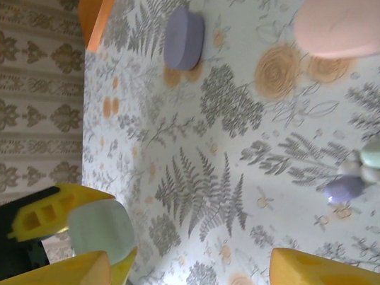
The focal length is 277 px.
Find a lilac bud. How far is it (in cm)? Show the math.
Position in the image: (344, 190)
Opposite edges: (340, 177), (350, 199)
Size in the image = √((350 - 340)² + (199 - 177)²) = 24 px
Real size ≈ 1.4 cm
Depth = focal length × real size / size in the image = 277 × 1.4 / 24 = 16.2 cm
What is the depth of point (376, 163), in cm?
14.9
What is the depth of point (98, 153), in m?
0.544
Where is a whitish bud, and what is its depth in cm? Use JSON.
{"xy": [365, 173], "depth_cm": 15.5}
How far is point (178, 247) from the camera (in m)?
0.329
